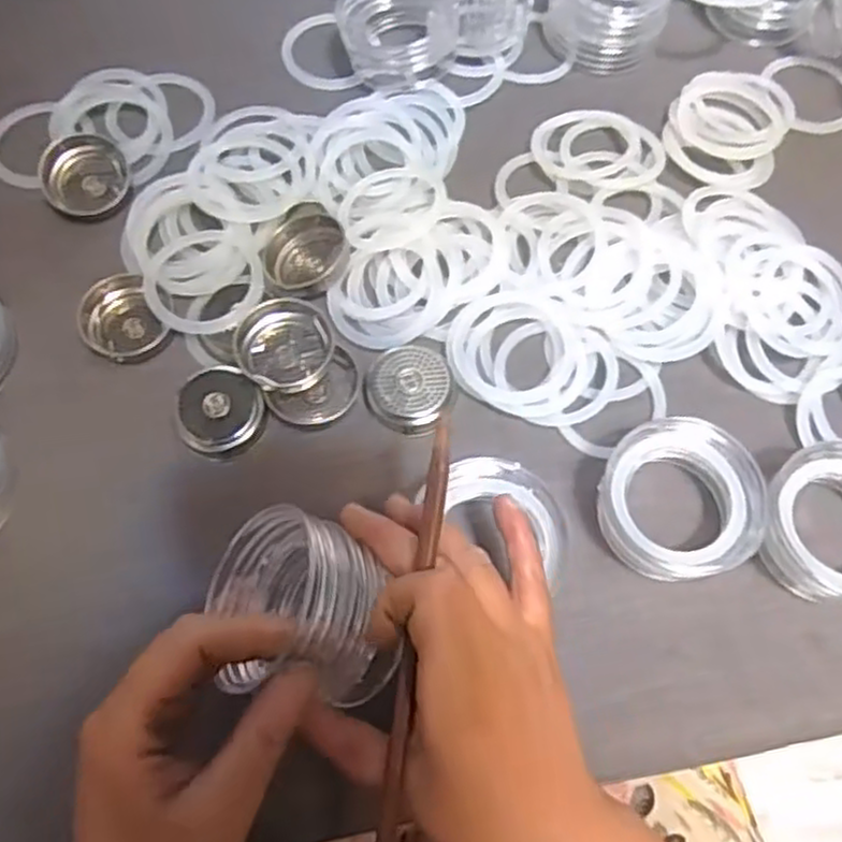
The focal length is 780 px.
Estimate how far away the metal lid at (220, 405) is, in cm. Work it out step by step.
Edges: (218, 365), (218, 456)
Physical size ≈ 4.3 cm
Size in pixels = 456 - 365 = 91 px
Distance from the camera = focal length · physical size / size in pixels = 780 · 4.3 / 91 = 36.9 cm
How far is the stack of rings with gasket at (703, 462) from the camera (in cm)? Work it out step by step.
Edges: (596, 498), (766, 498)
Physical size ≈ 7.6 cm
Size in pixels = 766 - 596 = 170 px
Distance from the camera = focal length · physical size / size in pixels = 780 · 7.6 / 170 = 34.9 cm
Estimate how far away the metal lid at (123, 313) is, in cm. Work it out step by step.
Edges: (100, 280), (143, 361)
Physical size ≈ 4.5 cm
Size in pixels = √((143 - 100)² + (361 - 280)²) = 92 px
Distance from the camera = focal length · physical size / size in pixels = 780 · 4.5 / 92 = 38.2 cm
